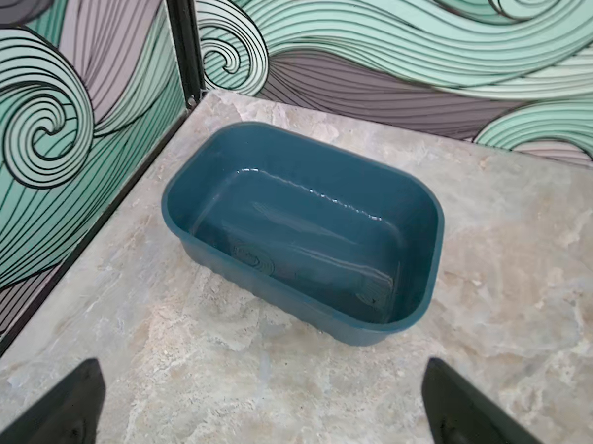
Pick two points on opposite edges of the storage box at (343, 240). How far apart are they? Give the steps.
True span ≈ 24.4 cm
Endpoints: (188, 159), (434, 288)
Span in the image = √((434 − 188)² + (288 − 159)²) = 278 px
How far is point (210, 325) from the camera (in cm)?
29.5
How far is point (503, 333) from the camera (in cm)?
28.9
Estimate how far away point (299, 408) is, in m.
0.254
